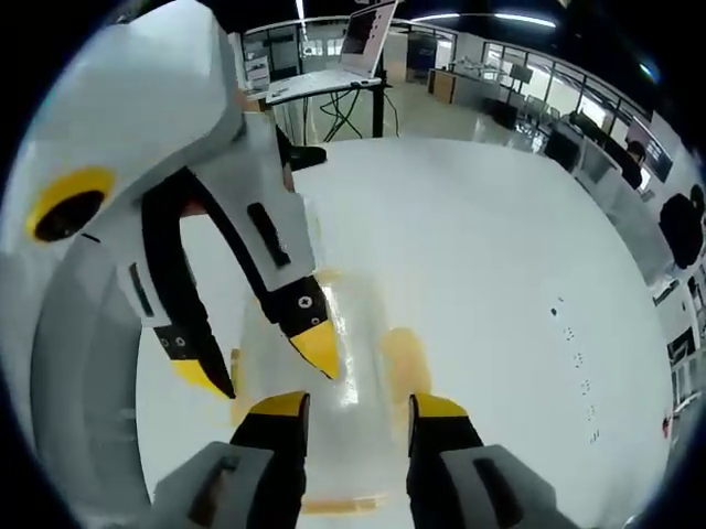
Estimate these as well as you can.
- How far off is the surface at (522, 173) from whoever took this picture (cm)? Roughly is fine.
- 43 cm.
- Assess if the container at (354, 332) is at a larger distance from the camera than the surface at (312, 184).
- No.
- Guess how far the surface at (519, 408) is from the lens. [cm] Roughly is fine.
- 18 cm.
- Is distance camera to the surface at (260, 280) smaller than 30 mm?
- No.
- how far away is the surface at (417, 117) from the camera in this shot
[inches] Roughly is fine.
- 104 in.
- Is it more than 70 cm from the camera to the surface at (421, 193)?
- No.
